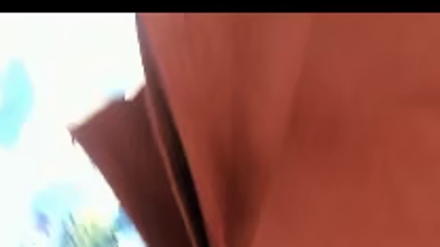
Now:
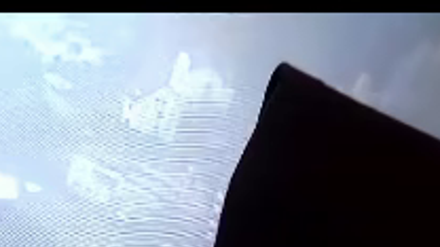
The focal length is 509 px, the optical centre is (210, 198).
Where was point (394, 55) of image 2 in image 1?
out of view
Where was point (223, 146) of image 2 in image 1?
out of view
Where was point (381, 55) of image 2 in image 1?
out of view
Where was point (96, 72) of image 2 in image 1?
out of view
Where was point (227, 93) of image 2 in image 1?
out of view
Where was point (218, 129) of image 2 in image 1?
out of view
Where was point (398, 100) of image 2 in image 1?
out of view
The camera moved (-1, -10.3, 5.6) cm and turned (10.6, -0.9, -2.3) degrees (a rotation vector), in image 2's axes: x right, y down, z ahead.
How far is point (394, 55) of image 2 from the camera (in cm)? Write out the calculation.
Match in image 1: out of view, so can't triangulate
Depth by eye ≈ 22.6 cm
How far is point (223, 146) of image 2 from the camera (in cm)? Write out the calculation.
Match in image 1: out of view, so can't triangulate
Depth by eye ≈ 21.5 cm
